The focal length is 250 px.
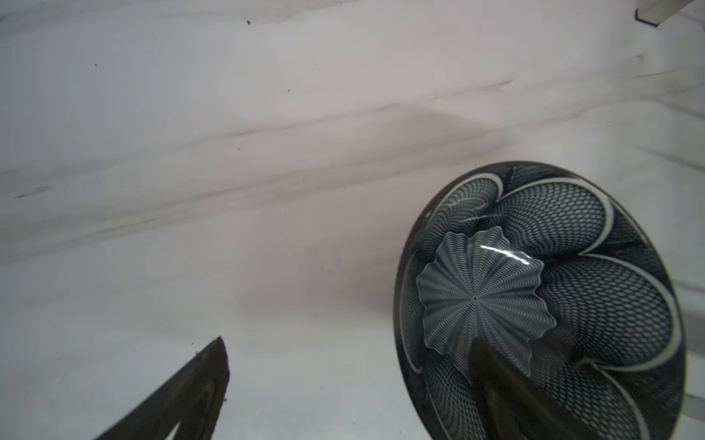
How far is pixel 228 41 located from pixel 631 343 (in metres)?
0.254

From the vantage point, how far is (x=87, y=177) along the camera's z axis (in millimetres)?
136

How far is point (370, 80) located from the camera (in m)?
0.162

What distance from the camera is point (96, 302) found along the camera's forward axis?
0.126 metres

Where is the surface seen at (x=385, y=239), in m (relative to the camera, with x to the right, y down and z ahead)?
(0.021, 0.014, 0.145)

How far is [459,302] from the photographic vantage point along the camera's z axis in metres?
0.129

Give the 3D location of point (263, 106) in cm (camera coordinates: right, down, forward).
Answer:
(-5.3, -6.2, 15.2)

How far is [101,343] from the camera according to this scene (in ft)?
0.404

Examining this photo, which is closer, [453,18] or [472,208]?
[472,208]

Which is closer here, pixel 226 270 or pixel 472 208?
pixel 472 208

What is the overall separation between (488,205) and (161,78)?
7.70 inches

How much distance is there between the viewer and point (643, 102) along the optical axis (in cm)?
18.4

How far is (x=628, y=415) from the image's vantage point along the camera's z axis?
94 mm

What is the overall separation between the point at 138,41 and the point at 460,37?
211 mm

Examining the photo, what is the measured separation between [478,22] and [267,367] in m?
0.253

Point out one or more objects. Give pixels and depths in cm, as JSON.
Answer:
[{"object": "black-and-white bowl", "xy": [535, 297], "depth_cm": 12.8}]

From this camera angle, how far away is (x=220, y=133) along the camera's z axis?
0.482ft

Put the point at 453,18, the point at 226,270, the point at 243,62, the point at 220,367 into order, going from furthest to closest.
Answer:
the point at 453,18, the point at 243,62, the point at 226,270, the point at 220,367
